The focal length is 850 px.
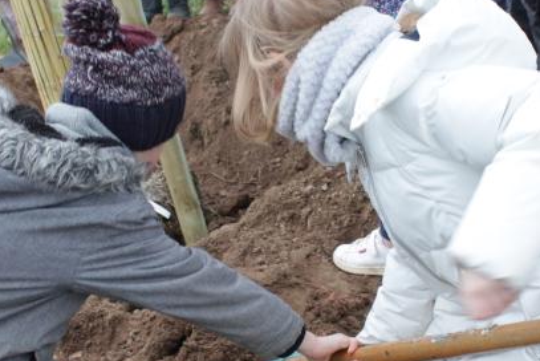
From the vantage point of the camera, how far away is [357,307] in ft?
9.68

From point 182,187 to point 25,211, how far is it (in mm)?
1855

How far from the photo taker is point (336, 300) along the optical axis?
9.69 ft

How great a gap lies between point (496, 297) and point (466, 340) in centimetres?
33

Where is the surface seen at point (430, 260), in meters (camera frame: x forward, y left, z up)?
(1.68, -0.32, -0.16)

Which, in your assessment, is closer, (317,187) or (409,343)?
(409,343)

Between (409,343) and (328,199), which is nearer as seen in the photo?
(409,343)

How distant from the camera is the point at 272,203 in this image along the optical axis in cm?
370

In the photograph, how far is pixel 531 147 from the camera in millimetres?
1332

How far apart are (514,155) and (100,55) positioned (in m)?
0.82

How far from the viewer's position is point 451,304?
1.78 metres

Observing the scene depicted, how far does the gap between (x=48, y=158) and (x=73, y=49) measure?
25 cm

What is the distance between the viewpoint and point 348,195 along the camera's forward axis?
3564 millimetres

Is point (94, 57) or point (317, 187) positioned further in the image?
point (317, 187)

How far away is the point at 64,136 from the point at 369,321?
83cm

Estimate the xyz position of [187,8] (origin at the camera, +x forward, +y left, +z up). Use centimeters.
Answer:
(641, 61, 128)

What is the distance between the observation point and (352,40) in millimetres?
1594

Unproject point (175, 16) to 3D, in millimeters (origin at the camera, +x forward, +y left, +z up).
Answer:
(5859, 639, 1115)

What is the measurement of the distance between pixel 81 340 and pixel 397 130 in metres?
1.94

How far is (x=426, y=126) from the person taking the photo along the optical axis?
1.49 m

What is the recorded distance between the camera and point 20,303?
1705mm
